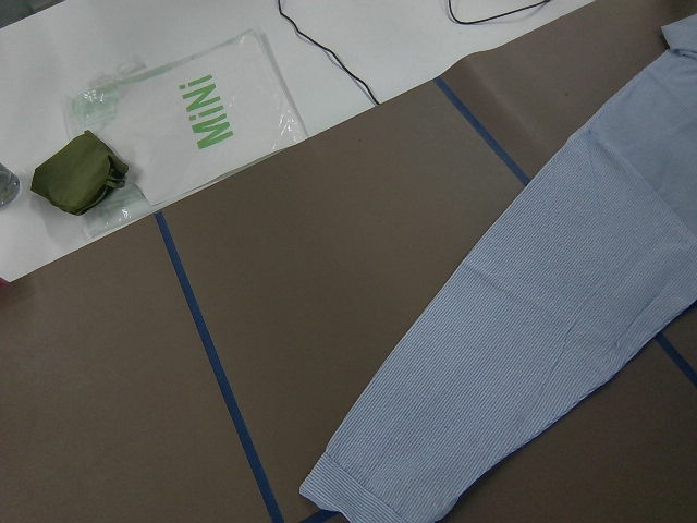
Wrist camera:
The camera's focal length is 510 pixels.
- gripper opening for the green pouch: 114mm
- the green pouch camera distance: 748mm
